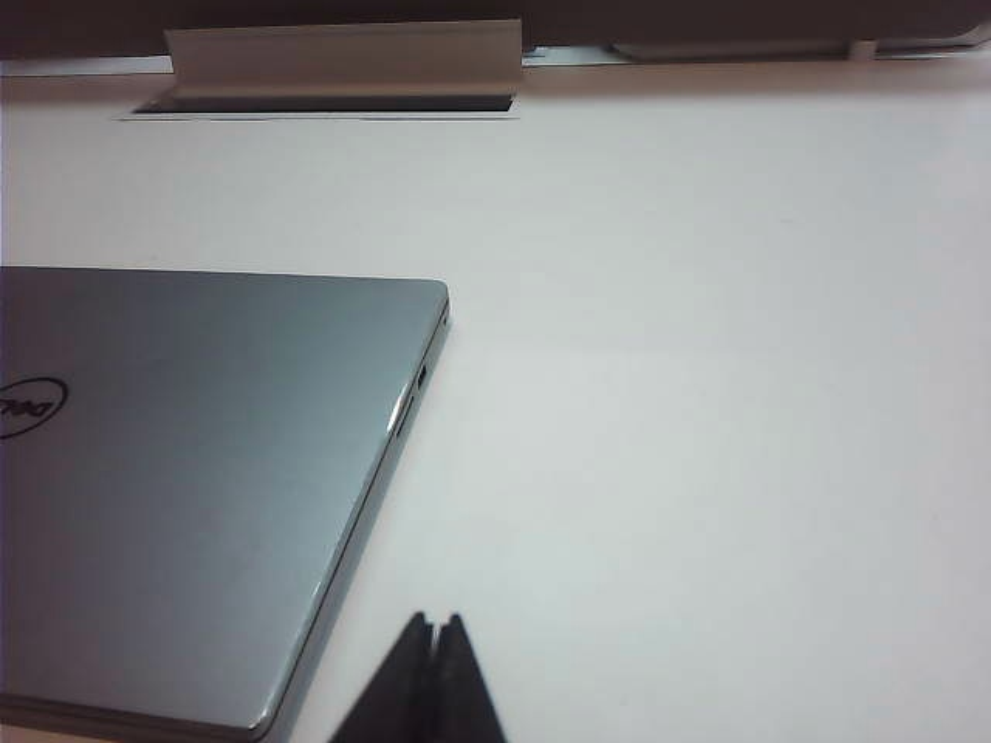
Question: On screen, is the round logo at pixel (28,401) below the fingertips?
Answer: No

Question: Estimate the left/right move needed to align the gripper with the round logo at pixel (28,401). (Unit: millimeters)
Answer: 192 millimeters left

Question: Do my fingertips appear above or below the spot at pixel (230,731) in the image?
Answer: Above

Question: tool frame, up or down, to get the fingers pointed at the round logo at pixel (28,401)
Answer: Down

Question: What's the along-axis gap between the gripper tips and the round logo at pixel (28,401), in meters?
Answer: Approx. 0.176 meters

